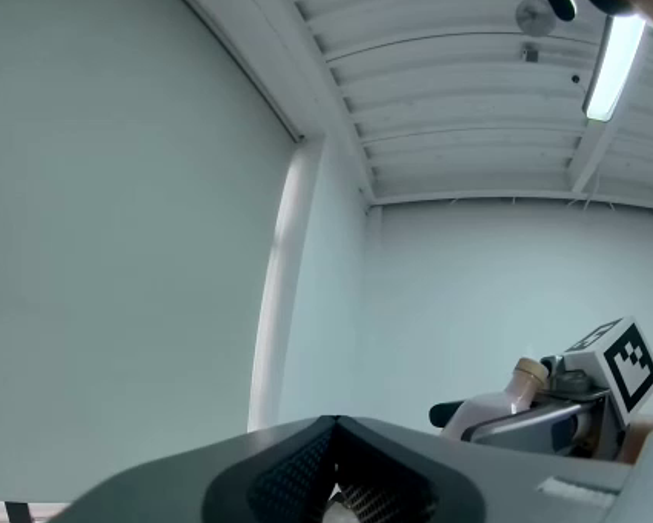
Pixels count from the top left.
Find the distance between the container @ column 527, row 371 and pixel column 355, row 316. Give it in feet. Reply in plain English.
~5.6 ft

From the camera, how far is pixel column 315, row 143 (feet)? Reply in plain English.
Estimated at 5.1 ft.

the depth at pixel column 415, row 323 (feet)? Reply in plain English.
About 5.8 ft.

